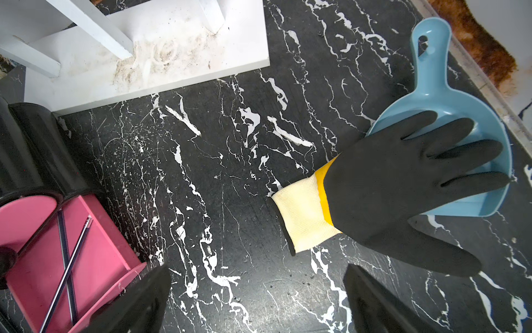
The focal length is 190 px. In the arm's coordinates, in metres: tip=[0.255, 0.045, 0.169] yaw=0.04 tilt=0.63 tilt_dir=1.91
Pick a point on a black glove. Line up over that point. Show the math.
Black glove: pixel (403, 187)
Going straight down, the gripper lands at: (283, 229)
Error right in the picture ≈ 0.132 m
Error up in the picture ≈ 0.049 m
Picture right, in the arm's axes = (cos(yaw), sin(yaw)) = (cos(0.04), sin(0.04)) = (0.999, 0.040)
Picture up, in the arm's axes = (-sin(yaw), cos(yaw)) = (-0.040, 0.999)
Move = error right · picture right + error up · picture up = 0.132 · (0.999, 0.040) + 0.049 · (-0.040, 0.999) = (0.130, 0.054) m
Target = tip + move = (0.255, 0.045) + (0.130, 0.054) = (0.385, 0.099) m
Length of the move = √(0.130² + 0.054²) = 0.141 m
Lined up already (within 0.02 m)? 0.141 ≥ 0.02, so no
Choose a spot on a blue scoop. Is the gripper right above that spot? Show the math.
Blue scoop: pixel (432, 57)
Going straight down, the gripper lands at: (283, 229)
Error right in the picture ≈ 0.169 m
Error up in the picture ≈ 0.183 m
Picture right, in the arm's axes = (cos(yaw), sin(yaw)) = (cos(0.04), sin(0.04)) = (0.999, 0.040)
Picture up, in the arm's axes = (-sin(yaw), cos(yaw)) = (-0.040, 0.999)
Move = error right · picture right + error up · picture up = 0.169 · (0.999, 0.040) + 0.183 · (-0.040, 0.999) = (0.162, 0.190) m
Target = tip + move = (0.255, 0.045) + (0.162, 0.190) = (0.417, 0.235) m
Length of the move = √(0.162² + 0.190²) = 0.250 m
Lined up (within 0.02 m)? 0.250 ≥ 0.02, so no
